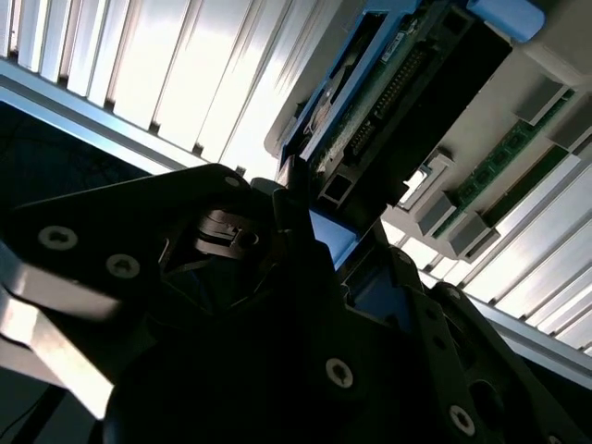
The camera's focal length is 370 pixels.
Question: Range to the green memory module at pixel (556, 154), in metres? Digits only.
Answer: 0.274

